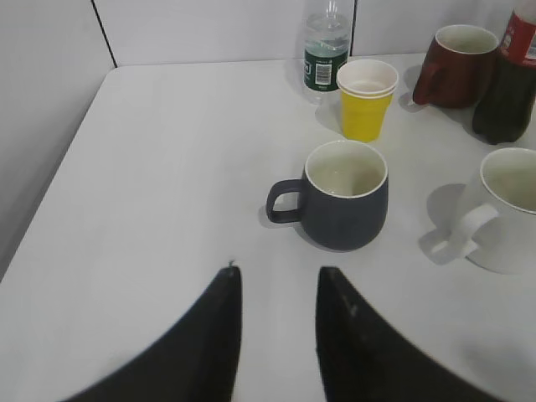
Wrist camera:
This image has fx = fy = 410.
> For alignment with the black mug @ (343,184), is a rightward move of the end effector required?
Yes.
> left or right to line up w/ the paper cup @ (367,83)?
Right.
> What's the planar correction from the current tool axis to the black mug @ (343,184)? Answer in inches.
3 in right and 3 in down.
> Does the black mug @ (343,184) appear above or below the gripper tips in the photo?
Above.
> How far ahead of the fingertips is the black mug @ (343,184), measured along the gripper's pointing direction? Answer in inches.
12 in.
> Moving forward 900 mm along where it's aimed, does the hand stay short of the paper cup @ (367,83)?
No.
